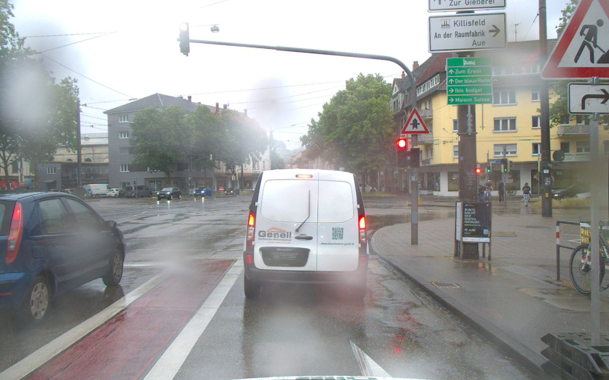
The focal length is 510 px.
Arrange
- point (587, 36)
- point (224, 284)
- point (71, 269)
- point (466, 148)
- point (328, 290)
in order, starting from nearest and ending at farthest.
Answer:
point (587, 36)
point (71, 269)
point (328, 290)
point (224, 284)
point (466, 148)

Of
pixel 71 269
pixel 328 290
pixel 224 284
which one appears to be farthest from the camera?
pixel 224 284

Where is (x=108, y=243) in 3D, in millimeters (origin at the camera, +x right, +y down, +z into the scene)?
(-3024, 819, 7707)

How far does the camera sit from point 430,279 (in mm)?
8609

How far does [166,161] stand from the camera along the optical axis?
258 ft

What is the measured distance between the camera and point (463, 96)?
11.5 m

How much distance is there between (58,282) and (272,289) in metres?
2.55

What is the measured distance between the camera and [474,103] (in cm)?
1141

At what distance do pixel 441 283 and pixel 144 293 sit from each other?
14.7 ft

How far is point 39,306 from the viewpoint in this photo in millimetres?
5704

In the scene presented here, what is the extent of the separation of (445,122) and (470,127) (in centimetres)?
58

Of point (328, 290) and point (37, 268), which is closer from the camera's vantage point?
point (37, 268)

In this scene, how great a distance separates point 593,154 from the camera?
52.5 m

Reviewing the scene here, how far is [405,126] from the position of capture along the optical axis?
14823 millimetres

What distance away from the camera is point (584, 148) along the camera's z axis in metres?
54.0

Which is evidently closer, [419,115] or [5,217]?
[5,217]

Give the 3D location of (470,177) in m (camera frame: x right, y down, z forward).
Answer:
(3.65, -0.20, 11.62)

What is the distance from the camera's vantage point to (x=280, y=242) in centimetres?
683

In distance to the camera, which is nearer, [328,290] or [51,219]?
[51,219]

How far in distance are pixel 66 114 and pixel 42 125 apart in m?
4.75

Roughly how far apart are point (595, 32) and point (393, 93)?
820cm

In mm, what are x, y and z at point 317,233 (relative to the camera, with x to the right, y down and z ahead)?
(109, 586, 6814)

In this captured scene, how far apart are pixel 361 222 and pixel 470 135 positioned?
231 inches
